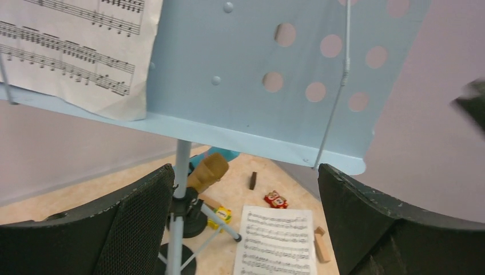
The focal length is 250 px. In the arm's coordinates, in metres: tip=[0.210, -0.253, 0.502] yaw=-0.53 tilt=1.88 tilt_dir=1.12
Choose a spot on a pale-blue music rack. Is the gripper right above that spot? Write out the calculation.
Pale-blue music rack: pixel (241, 51)
Where the gripper would land: below the picture
Offset right in the picture ≈ -0.015 m
Offset up in the picture ≈ 0.117 m
Picture right, in the arm's axes = (cos(yaw), sin(yaw)) = (cos(-0.53), sin(-0.53)) = (0.863, -0.506)
Picture up, in the arm's axes = (-sin(yaw), cos(yaw)) = (0.506, 0.863)
Move = offset right × picture right + offset up × picture up = -0.015 × (0.863, -0.506) + 0.117 × (0.506, 0.863) = (0.046, 0.109) m
New position = tip + move = (0.210, -0.253) + (0.046, 0.109) = (0.256, -0.144) m
Length of the move = √(0.046² + 0.109²) = 0.118 m
Lined up (within 0.02 m)? 0.118 ≥ 0.02, so no
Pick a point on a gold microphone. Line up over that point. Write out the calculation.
Gold microphone: pixel (208, 170)
Where the gripper would land: below the picture
Offset right in the picture ≈ -0.025 m
Offset up in the picture ≈ 0.210 m
Picture right, in the arm's axes = (cos(yaw), sin(yaw)) = (cos(-0.53), sin(-0.53)) = (0.863, -0.506)
Picture up, in the arm's axes = (-sin(yaw), cos(yaw)) = (0.506, 0.863)
Move = offset right × picture right + offset up × picture up = -0.025 × (0.863, -0.506) + 0.210 × (0.506, 0.863) = (0.085, 0.194) m
New position = tip + move = (0.210, -0.253) + (0.085, 0.194) = (0.295, -0.059) m
Length of the move = √(0.085² + 0.194²) = 0.212 m
Lined up before moving (within 0.02 m)? 0.212 ≥ 0.02, so no
